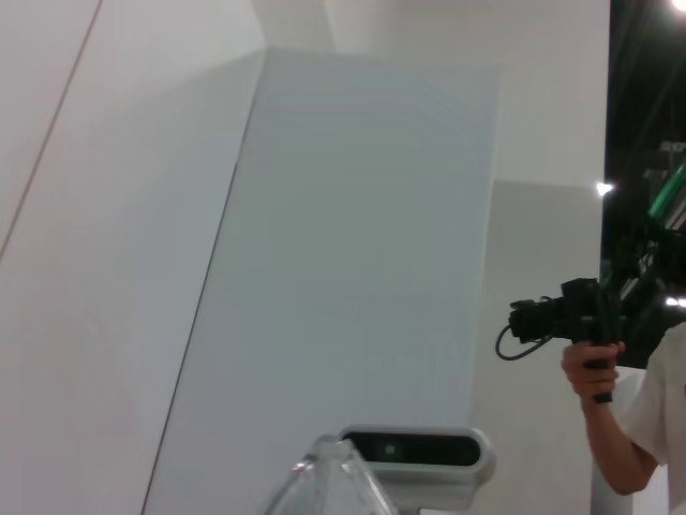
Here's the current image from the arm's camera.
Say how far the surface at <402, 405> is from the surface at <191, 230>. roughly 14.7 inches
Say how far the surface at <167, 484> is from the surface at <164, 186>. roughly 15.2 inches
Say how far the surface at <599, 186> is from the surface at <652, 142>. roughly 163.5 inches
